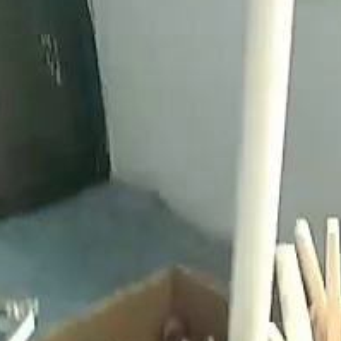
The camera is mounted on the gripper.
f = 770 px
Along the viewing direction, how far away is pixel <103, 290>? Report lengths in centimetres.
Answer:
61.5 cm.
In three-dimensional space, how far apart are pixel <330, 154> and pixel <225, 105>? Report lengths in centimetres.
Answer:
11.4 cm.
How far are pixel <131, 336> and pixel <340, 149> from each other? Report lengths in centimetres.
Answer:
19.9 cm.
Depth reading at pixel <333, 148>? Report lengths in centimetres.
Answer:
55.6 cm.
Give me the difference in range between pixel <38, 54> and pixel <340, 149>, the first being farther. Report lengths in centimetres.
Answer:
18.3 cm.
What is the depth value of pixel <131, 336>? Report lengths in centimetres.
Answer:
53.0 cm.
